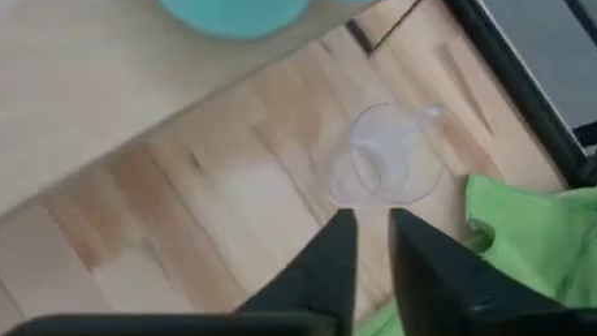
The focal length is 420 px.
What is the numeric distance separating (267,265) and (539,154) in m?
0.301

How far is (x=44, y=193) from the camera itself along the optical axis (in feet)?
0.580

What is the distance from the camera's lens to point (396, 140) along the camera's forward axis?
1.260 ft

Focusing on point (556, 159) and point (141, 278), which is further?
point (556, 159)

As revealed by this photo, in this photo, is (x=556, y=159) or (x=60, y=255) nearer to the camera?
(x=60, y=255)

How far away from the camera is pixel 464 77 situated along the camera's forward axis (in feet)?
1.365

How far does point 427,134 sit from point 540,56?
1430 mm

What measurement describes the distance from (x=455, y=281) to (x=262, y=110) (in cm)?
30.6

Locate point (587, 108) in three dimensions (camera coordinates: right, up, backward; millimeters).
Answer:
(1114, 228, -1531)

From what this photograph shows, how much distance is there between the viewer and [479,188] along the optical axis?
38.0cm

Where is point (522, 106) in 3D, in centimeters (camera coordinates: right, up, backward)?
(23.4, 6.5, -42.2)

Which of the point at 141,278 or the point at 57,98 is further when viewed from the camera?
the point at 141,278

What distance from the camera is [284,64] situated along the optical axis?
0.372 m

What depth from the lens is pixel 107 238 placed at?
31.5cm

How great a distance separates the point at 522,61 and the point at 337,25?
0.295 metres

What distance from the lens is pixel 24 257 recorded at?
301 millimetres

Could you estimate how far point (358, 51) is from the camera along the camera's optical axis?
0.391 meters

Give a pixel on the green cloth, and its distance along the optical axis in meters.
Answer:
[563, 227], 0.381 meters
